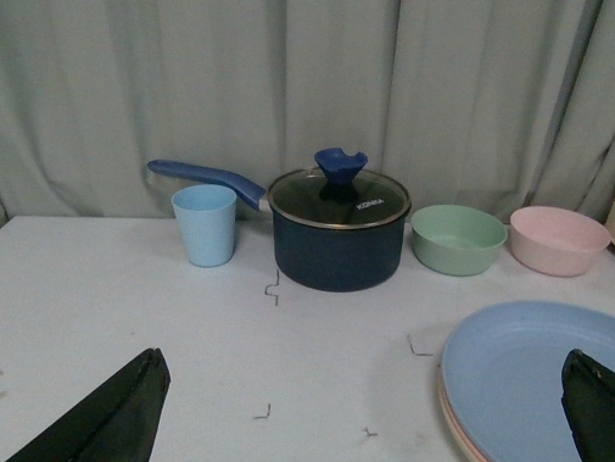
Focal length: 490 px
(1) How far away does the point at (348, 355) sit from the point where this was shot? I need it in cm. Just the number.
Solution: 46.7
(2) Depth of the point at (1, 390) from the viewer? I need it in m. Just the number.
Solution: 0.425
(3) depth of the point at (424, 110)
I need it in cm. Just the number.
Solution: 60.0
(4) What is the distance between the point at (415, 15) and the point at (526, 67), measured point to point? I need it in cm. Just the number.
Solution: 15.7
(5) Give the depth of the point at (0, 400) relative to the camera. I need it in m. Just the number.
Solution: 0.415
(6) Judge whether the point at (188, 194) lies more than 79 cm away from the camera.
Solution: No
